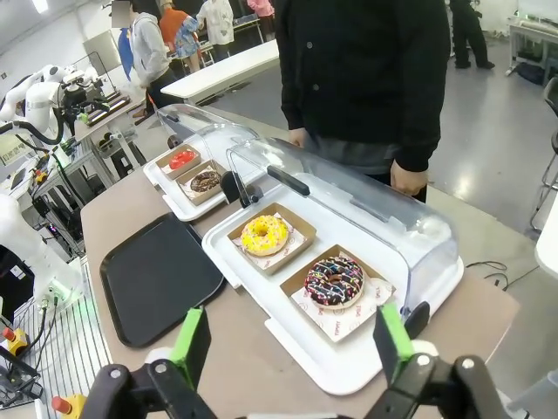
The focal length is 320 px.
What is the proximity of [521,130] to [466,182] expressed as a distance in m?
0.96

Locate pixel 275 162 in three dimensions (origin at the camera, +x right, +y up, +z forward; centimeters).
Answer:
(-0.6, 8.8, 51.2)

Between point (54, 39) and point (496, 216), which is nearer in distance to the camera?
point (496, 216)

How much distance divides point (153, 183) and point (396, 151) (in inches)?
27.91

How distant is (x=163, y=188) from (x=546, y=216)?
194.1 centimetres

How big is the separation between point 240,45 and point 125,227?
191.04 inches

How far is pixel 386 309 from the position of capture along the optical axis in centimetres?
12.6

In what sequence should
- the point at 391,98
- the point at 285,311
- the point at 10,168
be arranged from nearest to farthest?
the point at 285,311 → the point at 391,98 → the point at 10,168

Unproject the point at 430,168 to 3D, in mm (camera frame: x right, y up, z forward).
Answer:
(1018, 325, 1938)

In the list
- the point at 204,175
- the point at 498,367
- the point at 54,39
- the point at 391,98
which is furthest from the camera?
the point at 54,39

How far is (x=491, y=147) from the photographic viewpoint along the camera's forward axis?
1.91 m

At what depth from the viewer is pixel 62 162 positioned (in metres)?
1.97

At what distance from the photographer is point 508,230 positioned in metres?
1.39

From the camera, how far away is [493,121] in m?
2.13

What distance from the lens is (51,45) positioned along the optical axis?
12.018ft

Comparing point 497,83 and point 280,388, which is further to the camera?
point 497,83

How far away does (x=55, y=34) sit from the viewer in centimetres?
360.4

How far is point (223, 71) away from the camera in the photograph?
183.8 cm

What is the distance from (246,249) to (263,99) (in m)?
3.46

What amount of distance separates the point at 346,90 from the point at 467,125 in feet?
7.04

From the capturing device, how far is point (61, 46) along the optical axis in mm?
3781

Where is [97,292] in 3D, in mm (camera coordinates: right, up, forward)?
(-445, -187, 662)

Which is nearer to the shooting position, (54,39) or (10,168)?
(10,168)
